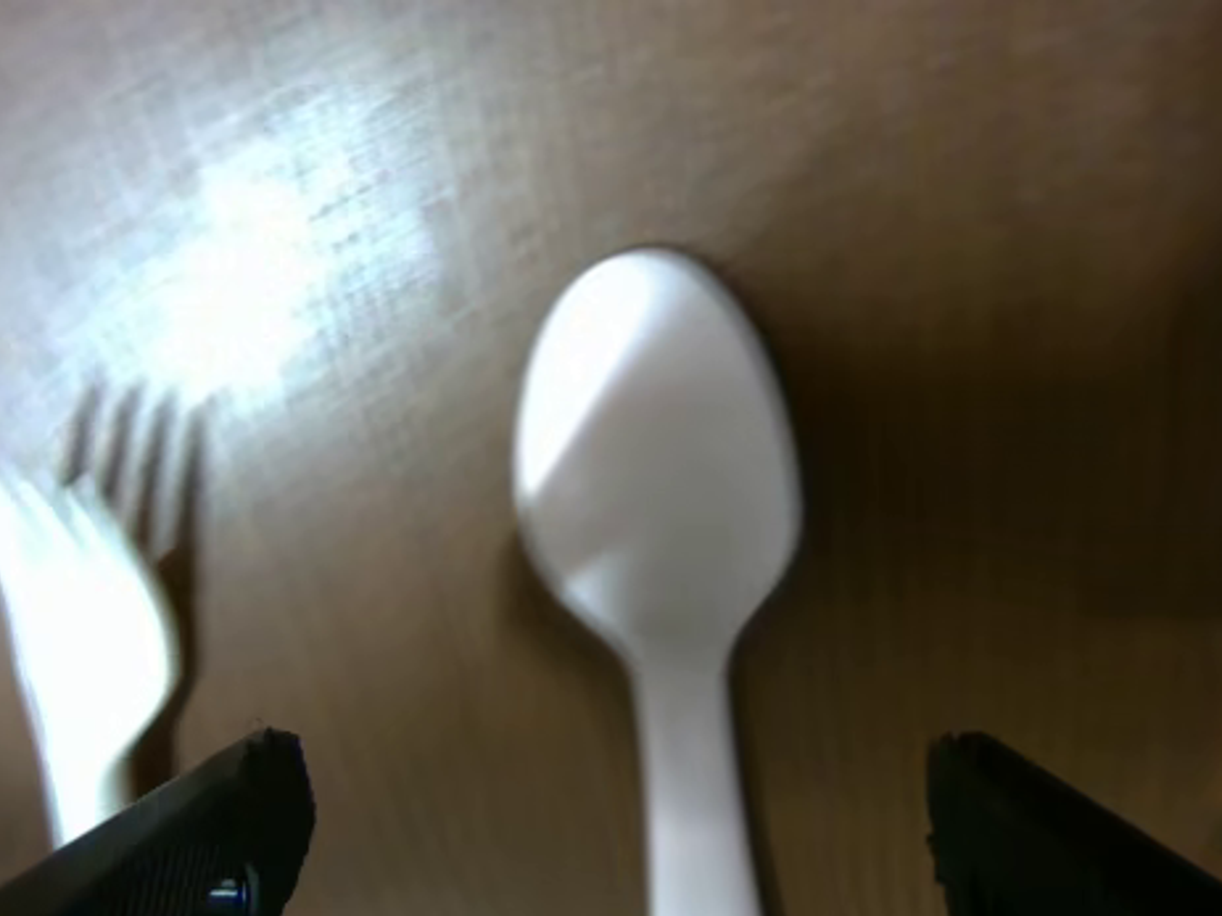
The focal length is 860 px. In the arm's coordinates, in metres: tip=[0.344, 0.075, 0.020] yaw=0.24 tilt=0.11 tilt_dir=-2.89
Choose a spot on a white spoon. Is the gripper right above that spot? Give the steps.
White spoon: pixel (658, 492)
Going straight down, the gripper lands at: (625, 613)
Error right in the picture ≈ 0.004 m
Error up in the picture ≈ 0.021 m
Picture right, in the arm's axes = (cos(yaw), sin(yaw)) = (cos(0.24), sin(0.24)) = (0.971, 0.238)
Picture up, in the arm's axes = (-sin(yaw), cos(yaw)) = (-0.238, 0.971)
Move = error right × picture right + error up × picture up = 0.004 × (0.971, 0.238) + 0.021 × (-0.238, 0.971) = (-0.001, 0.021) m
Goal = tip + move = (0.344, 0.075) + (-0.001, 0.021) = (0.343, 0.096) m
Distance to move = √((-0.001)² + 0.021²) = 0.021 m
Lined up (within 0.02 m)? 0.021 ≥ 0.02, so no
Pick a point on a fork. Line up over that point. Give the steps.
Fork: pixel (93, 568)
Going straight down, the gripper lands at: (625, 613)
Error right in the picture ≈ -0.084 m
Error up in the picture ≈ 0.000 m
Picture right, in the arm's axes = (cos(yaw), sin(yaw)) = (cos(0.24), sin(0.24)) = (0.971, 0.238)
Picture up, in the arm's axes = (-sin(yaw), cos(yaw)) = (-0.238, 0.971)
Move = error right × picture right + error up × picture up = -0.084 × (0.971, 0.238) + 0.000 × (-0.238, 0.971) = (-0.082, -0.020) m
Goal = tip + move = (0.344, 0.075) + (-0.082, -0.020) = (0.262, 0.055) m
Distance to move = √((-0.082)² + (-0.020)²) = 0.084 m
Lined up before moving (within 0.02 m)? 0.084 ≥ 0.02, so no
